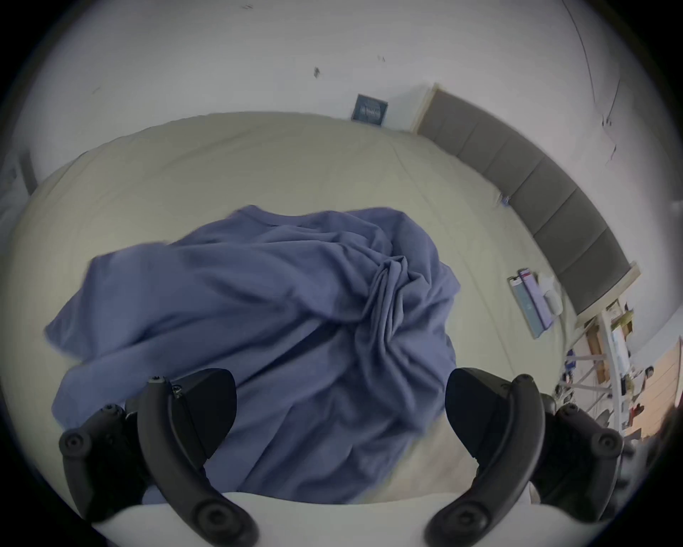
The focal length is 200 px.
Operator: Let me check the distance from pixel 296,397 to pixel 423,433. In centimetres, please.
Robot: around 13.3 cm
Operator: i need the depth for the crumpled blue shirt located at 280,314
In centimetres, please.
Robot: around 17.7 cm
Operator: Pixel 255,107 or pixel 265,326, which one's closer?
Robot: pixel 265,326
